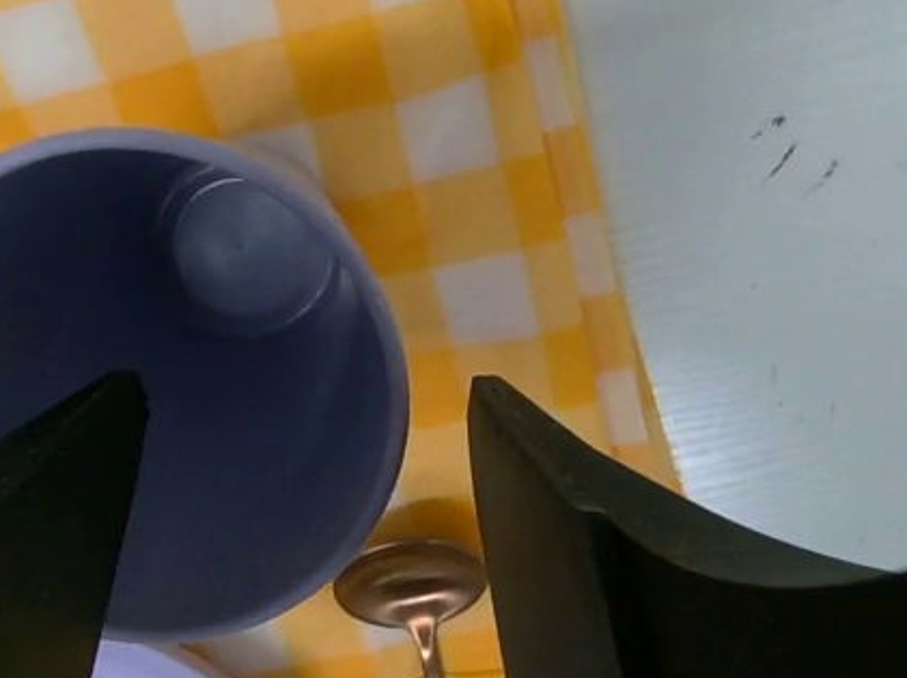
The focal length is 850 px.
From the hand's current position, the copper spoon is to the right.
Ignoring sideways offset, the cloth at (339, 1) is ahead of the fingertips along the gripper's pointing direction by twelve centimetres.
